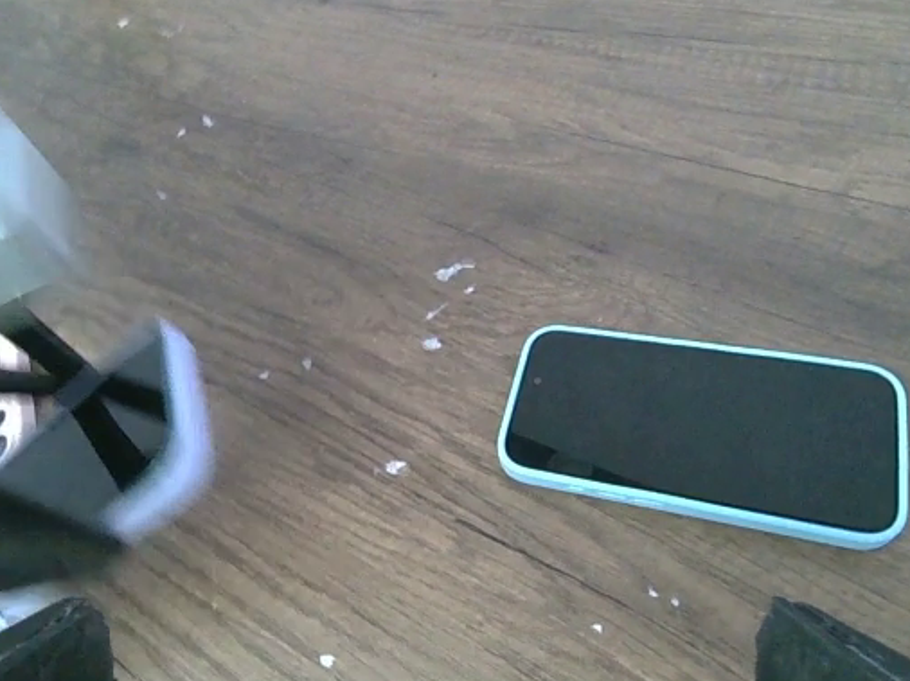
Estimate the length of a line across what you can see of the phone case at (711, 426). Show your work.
Actual span ≈ 15.1 cm
Edges: (512, 387), (907, 466)
Apparent span = √((907 - 512)² + (466 - 387)²) = 403 px
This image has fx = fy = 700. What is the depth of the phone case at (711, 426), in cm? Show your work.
Depth = focal length × actual span / apparent span = 700 × 15.1 / 403 = 26.2 cm
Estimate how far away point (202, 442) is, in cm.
22.0
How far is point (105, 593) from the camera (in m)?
0.31
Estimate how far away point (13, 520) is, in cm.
18.0
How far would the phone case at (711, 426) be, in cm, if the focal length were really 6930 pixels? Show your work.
Depth = focal length × actual span / apparent span = 6930 × 15.1 / 403 = 259.7 cm
